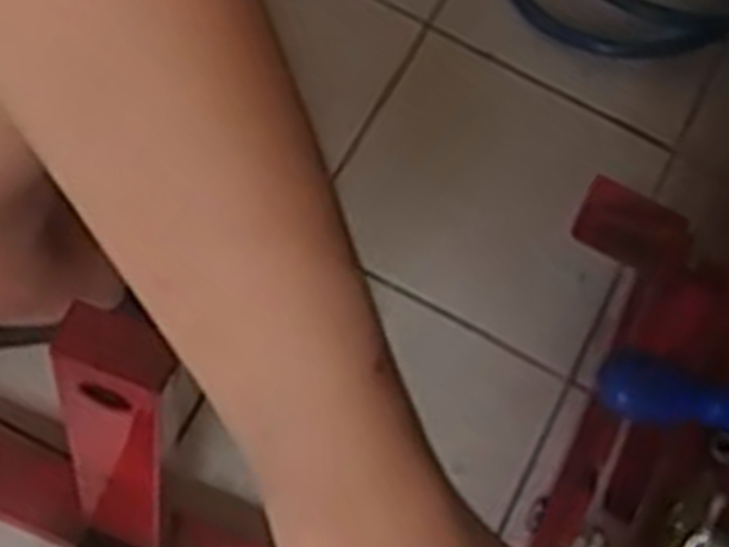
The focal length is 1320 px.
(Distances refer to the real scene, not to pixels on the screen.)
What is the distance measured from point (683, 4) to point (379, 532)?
0.70 m

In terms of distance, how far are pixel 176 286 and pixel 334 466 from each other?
1.98 inches

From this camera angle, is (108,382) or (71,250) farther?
(71,250)

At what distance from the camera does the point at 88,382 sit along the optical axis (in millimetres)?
449

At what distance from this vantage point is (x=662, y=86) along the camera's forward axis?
916 millimetres

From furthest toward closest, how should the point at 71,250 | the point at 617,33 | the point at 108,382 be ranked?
the point at 617,33
the point at 71,250
the point at 108,382

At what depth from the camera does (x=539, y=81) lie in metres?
0.94

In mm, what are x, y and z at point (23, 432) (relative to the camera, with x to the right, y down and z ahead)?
(-203, 95, 786)

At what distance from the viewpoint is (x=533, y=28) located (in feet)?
3.09

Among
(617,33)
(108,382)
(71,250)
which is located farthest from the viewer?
(617,33)

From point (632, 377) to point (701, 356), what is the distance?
0.09 metres

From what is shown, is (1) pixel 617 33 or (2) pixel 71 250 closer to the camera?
(2) pixel 71 250

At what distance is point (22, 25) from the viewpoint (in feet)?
0.92

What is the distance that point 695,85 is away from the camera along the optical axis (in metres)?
0.92

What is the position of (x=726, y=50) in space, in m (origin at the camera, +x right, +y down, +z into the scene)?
(0.249, -0.154, 0.903)

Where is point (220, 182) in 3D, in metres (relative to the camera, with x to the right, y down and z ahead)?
(-0.030, -0.019, 0.270)

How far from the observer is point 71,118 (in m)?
0.28

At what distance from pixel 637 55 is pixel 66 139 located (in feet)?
2.26

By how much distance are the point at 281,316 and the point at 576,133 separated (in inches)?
26.97

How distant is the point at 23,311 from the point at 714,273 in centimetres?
39.9

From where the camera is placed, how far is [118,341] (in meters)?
0.44

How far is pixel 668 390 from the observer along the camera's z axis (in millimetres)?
632
